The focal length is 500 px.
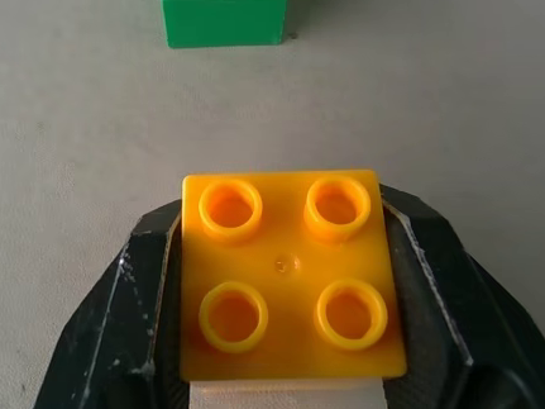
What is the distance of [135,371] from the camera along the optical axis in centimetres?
5.9

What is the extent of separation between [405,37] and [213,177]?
0.086m

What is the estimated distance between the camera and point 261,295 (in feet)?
0.251

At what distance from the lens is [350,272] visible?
80 mm

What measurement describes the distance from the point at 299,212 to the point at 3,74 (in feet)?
0.327

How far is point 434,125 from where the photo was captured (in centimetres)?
13.2

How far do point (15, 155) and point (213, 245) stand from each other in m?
0.073

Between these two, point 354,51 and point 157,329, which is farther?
point 354,51

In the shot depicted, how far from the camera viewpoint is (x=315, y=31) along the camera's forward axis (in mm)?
142

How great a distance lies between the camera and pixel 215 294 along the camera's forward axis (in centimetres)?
7.6

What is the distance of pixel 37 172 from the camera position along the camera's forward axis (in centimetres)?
12.1

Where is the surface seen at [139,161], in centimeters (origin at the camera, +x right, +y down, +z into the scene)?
(-3.4, -1.1, 12.4)

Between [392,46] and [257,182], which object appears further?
[392,46]

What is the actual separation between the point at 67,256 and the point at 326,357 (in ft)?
0.224

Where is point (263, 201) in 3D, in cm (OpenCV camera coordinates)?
(-0.2, 0.0, 8.4)

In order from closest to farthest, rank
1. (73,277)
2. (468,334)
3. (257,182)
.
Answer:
(468,334)
(257,182)
(73,277)

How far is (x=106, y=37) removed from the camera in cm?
13.7

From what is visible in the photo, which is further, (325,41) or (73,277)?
(325,41)

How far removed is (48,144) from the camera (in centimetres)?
12.4

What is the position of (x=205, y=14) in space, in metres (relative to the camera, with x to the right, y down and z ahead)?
(-0.018, -0.050, 0.127)

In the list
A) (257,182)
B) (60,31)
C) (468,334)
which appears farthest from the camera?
(60,31)

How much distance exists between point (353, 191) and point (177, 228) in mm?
30

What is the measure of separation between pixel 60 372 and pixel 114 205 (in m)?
0.064
